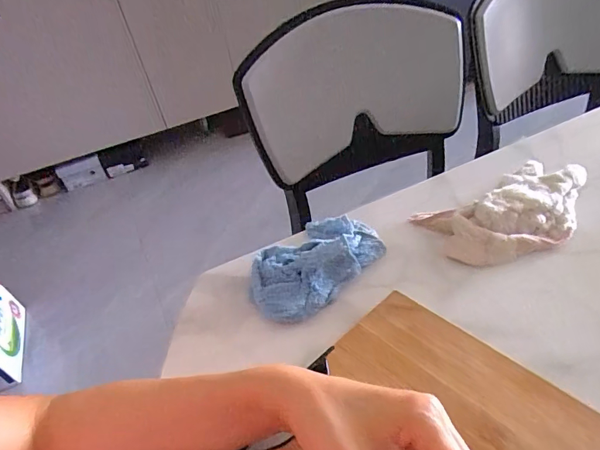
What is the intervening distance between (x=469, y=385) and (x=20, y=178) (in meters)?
2.275

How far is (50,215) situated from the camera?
209.4 cm

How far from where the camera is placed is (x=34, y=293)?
1.963 m

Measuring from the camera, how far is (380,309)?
0.364m

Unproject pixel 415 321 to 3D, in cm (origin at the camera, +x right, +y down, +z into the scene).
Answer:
(9.8, 8.1, 34.6)

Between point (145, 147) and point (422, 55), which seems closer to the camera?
point (422, 55)

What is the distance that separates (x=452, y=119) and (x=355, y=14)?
26.1cm

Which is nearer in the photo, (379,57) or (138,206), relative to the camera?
(379,57)

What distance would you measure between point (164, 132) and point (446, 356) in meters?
2.237

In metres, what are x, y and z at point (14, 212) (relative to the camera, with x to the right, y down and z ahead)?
(-1.329, -0.052, 2.049)

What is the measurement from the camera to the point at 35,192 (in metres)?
2.070

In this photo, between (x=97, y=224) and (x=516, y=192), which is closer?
(x=516, y=192)

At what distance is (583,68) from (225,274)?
89.5 centimetres

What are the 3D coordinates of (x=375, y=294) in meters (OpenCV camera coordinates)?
(0.077, 0.071, 0.422)

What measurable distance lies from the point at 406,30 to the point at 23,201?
198.1cm

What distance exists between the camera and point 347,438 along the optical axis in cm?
21.5

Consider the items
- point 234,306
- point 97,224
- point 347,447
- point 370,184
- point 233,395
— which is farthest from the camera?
point 97,224

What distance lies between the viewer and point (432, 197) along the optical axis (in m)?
0.539

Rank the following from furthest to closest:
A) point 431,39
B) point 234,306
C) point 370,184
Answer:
point 370,184, point 431,39, point 234,306

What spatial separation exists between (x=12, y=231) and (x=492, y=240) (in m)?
2.203

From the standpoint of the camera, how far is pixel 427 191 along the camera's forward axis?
54.3cm

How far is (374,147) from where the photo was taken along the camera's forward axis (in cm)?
84.8

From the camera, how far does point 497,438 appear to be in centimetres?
26.7
